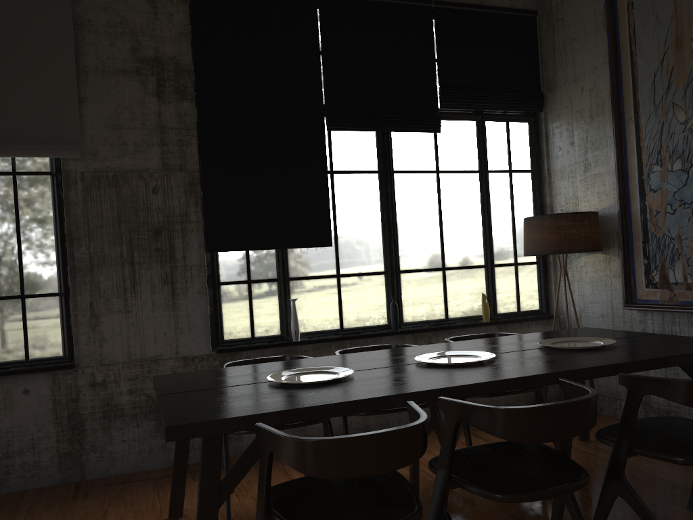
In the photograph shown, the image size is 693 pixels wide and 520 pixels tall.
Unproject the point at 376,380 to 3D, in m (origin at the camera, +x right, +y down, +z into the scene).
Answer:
(0.17, 0.58, 3.42)

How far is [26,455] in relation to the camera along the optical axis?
4959 millimetres

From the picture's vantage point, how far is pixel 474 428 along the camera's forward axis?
5963 mm

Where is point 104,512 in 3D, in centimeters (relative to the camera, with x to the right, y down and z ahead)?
(-175, 169, 434)

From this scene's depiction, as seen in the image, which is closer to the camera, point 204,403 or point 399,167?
point 204,403

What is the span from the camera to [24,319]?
5051 mm

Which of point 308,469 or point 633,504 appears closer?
point 308,469

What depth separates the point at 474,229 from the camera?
6525mm

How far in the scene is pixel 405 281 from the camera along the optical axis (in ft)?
20.5

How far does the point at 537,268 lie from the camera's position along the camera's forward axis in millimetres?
6795

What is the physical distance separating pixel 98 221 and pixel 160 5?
2016mm

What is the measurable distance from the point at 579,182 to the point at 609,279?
3.54 ft

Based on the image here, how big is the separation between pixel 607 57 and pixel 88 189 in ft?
16.4

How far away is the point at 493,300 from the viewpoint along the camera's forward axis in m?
6.55

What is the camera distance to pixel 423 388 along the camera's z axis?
10.2 feet

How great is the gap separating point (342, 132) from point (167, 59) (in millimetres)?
1766

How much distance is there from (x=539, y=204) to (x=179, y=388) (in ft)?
15.6

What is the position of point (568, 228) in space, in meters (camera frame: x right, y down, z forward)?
(2.09, -0.48, 5.67)

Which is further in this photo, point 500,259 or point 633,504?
point 500,259

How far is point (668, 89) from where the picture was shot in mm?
5141

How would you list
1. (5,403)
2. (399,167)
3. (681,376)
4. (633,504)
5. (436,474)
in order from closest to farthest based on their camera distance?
(436,474)
(633,504)
(5,403)
(681,376)
(399,167)

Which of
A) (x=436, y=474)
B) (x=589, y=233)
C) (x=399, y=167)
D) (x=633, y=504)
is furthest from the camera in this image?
(x=399, y=167)

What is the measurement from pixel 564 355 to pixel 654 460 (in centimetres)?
159
